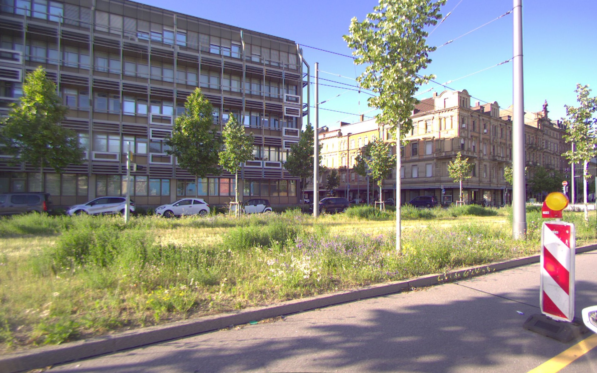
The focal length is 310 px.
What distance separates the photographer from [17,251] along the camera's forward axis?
6.81 metres

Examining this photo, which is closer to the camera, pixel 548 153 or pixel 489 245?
pixel 489 245

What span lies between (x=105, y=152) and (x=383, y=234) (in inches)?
1246

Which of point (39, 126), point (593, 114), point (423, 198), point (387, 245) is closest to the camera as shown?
point (387, 245)

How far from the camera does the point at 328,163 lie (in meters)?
76.6

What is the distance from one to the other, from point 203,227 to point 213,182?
82.2 ft

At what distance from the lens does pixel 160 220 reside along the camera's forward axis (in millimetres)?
14576

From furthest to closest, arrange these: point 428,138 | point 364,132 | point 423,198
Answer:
point 364,132 → point 428,138 → point 423,198

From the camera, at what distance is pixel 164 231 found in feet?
32.7

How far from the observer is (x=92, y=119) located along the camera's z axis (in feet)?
100

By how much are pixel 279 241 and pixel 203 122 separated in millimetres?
21121

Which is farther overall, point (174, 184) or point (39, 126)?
point (174, 184)

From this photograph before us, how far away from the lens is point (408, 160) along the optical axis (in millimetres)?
58818

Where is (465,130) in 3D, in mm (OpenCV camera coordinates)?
(28754, -9750, 53463)

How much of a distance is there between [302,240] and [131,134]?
3154 centimetres

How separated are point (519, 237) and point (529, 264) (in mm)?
3057

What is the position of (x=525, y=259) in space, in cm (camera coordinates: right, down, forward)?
(512, 155, 696)

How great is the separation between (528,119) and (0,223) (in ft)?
308

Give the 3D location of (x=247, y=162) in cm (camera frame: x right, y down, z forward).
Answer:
(-630, -298, 3638)

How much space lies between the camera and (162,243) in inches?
323

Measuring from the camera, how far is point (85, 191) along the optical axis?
99.6ft

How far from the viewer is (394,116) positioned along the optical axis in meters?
6.57

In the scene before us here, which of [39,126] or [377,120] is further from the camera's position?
[39,126]
